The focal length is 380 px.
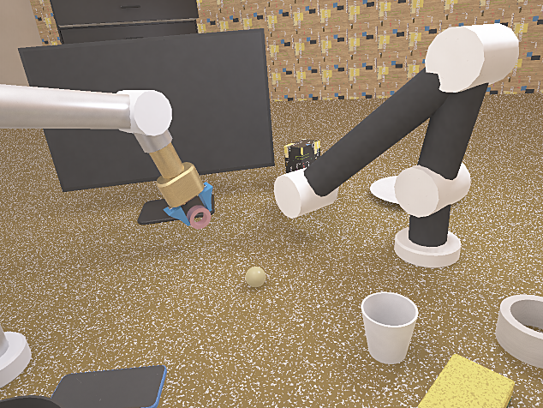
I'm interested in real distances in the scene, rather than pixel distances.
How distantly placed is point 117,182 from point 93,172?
0.221 ft

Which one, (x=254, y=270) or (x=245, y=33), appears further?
(x=245, y=33)

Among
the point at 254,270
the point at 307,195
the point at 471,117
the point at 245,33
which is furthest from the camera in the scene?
the point at 245,33

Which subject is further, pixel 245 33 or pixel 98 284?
pixel 245 33

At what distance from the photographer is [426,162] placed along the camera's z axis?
70.0cm

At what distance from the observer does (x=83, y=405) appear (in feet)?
1.660

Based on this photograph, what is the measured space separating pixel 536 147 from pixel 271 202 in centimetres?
106.6

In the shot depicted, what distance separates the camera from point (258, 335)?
0.613 metres

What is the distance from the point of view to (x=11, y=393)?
54.5 centimetres

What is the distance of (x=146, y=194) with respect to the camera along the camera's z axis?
1.292 meters

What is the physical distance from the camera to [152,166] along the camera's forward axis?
1078 millimetres

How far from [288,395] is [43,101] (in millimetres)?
541

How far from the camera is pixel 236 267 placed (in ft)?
2.665

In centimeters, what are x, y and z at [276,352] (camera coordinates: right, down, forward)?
(0.7, 22.7, 57.6)

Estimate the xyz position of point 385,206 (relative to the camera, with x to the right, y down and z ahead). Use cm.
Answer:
(31.6, 0.6, 104.3)

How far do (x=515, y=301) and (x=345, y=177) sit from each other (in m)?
0.356

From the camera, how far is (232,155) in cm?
110.2

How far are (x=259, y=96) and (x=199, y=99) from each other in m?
0.168

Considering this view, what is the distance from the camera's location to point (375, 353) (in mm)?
541

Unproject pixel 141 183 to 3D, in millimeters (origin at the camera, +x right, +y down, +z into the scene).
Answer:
(-484, -75, 1403)

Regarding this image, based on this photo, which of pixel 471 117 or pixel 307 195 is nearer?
pixel 471 117

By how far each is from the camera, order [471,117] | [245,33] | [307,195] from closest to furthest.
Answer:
[471,117] → [307,195] → [245,33]

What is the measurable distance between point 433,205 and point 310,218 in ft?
1.225
